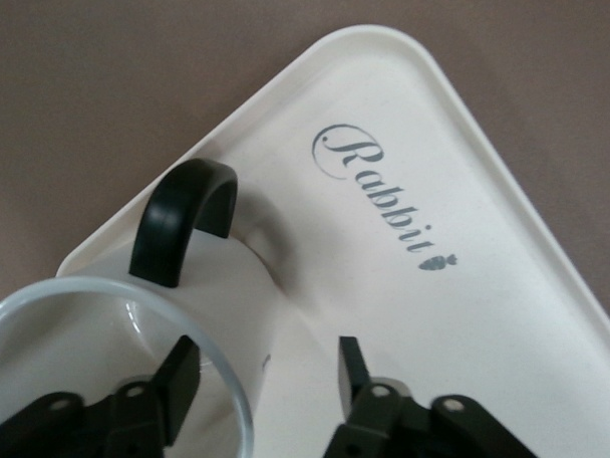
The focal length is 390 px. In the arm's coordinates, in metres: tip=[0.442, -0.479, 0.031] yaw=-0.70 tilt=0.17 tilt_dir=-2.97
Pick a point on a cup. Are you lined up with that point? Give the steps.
Cup: pixel (69, 349)
Where the gripper would land: (277, 335)
Error right in the image ~ -0.075 m
Error up in the image ~ 0.016 m (as if seen from straight overhead; perspective puts the point's pixel below the landing spot)
Image right, in the arm's axes = (cos(yaw), sin(yaw)) = (cos(-0.70), sin(-0.70)) = (0.765, -0.644)
Image up, in the arm's axes = (-sin(yaw), cos(yaw)) = (0.644, 0.765)
Move = error right * image right + error up * image up = -0.075 * (0.765, -0.644) + 0.016 * (0.644, 0.765) = (-0.047, 0.061) m
Target = tip + move = (0.442, -0.479) + (-0.047, 0.061) = (0.395, -0.418) m
Distance to move = sqrt((-0.047)**2 + 0.061**2) = 0.077 m
Lined up (within 0.02 m)? 0.077 >= 0.02, so no
